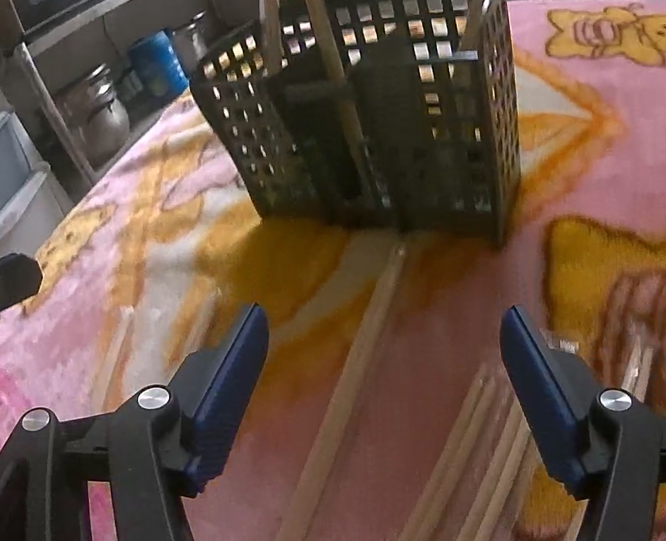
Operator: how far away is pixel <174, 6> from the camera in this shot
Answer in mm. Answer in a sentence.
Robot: Pixel <174, 6> sits 1472 mm from the camera.
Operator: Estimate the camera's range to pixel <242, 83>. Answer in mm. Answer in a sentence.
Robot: The camera is separated from pixel <242, 83> by 218 mm.
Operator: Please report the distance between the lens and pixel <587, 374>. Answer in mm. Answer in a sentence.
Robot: Pixel <587, 374> lies at roughly 82 mm from the camera.
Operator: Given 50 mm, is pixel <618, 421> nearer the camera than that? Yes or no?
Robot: no
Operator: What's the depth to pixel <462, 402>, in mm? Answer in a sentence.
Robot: The photo places pixel <462, 402> at a depth of 170 mm.
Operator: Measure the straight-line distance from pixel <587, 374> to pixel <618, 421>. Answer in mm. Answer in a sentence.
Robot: Measured point to point, pixel <587, 374> and pixel <618, 421> are 19 mm apart.
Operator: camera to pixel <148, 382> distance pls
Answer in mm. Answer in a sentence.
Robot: Pixel <148, 382> sits 237 mm from the camera.
